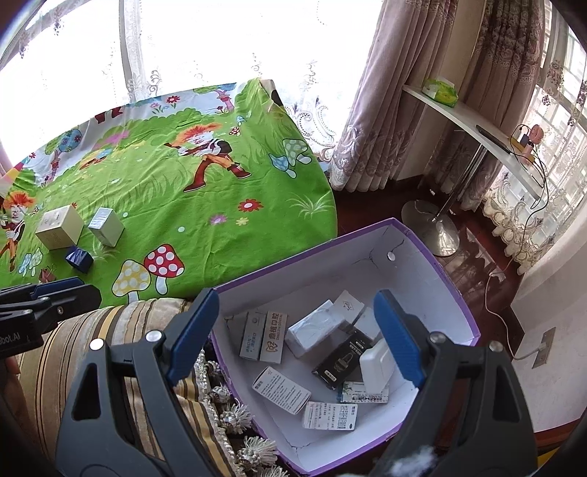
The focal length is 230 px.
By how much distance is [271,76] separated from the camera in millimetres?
682

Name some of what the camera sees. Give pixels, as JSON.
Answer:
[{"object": "purple bin", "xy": [422, 242]}]

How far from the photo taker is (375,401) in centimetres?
23.6

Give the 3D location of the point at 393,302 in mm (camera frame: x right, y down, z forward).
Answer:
(45, 35, 95)

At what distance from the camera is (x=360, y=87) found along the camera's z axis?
0.784 metres

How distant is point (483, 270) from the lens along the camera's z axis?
1103mm

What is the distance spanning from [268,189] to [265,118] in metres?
0.172

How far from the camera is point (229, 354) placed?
23.0cm

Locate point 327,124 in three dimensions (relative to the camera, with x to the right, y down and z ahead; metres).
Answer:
(0.148, -0.506, 1.015)

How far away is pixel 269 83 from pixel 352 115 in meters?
0.611

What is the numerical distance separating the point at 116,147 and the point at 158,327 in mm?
525

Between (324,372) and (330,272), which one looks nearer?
(324,372)

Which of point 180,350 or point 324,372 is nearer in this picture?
point 180,350

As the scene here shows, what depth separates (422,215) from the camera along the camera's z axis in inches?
48.60

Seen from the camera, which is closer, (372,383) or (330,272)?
(372,383)

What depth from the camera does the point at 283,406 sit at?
0.216m

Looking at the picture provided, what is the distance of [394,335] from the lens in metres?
0.083

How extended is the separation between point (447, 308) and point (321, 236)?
230 millimetres
